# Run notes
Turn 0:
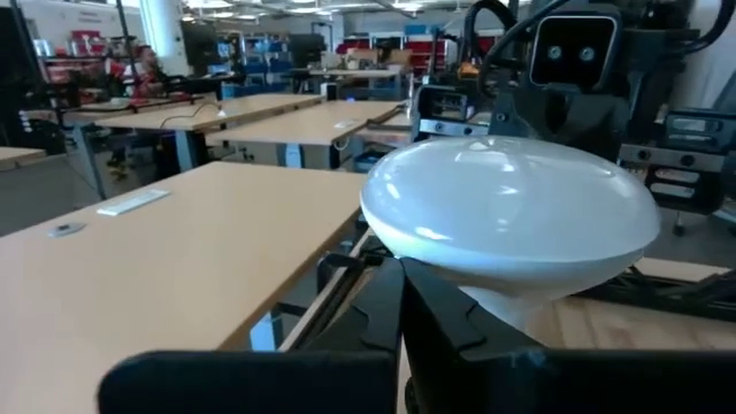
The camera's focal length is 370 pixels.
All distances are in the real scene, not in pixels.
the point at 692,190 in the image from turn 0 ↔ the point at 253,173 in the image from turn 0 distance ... 127.2cm
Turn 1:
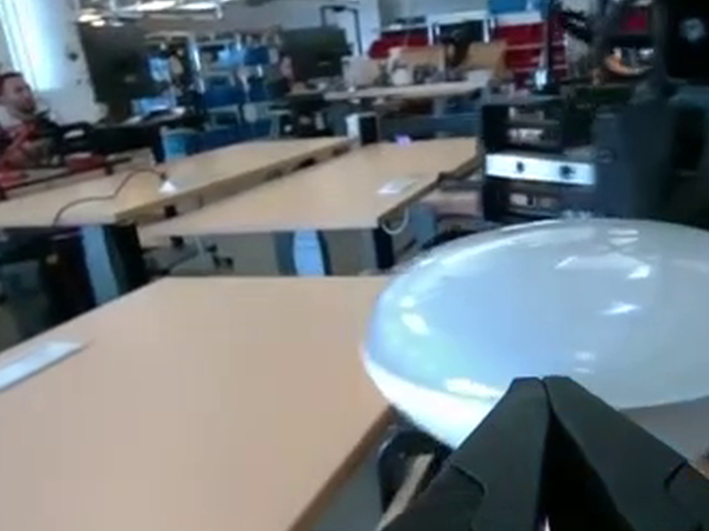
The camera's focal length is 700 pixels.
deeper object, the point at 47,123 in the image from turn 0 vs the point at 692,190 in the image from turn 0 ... the point at 47,123 in the image from turn 0
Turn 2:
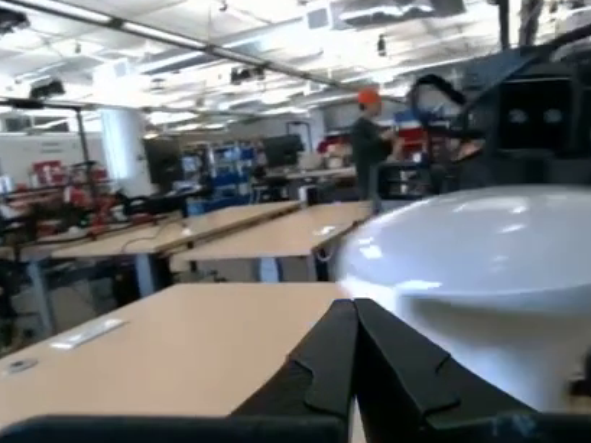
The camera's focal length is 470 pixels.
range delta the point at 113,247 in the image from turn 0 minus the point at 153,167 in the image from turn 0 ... -226.7cm
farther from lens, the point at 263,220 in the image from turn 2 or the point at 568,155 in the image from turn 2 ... the point at 263,220 in the image from turn 2
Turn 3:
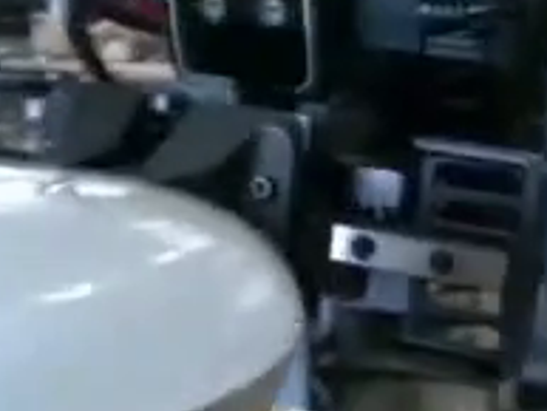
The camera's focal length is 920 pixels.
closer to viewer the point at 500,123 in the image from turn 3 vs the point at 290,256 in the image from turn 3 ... the point at 290,256 in the image from turn 3
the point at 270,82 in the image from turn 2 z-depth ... 597.4cm
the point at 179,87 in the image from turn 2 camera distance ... 597.3cm
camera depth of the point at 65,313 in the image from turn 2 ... 343.4cm
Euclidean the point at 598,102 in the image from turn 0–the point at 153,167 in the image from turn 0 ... 345.6cm
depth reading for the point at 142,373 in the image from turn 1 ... 105.8cm
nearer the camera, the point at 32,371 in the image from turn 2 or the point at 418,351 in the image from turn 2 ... the point at 418,351 in the image from turn 2
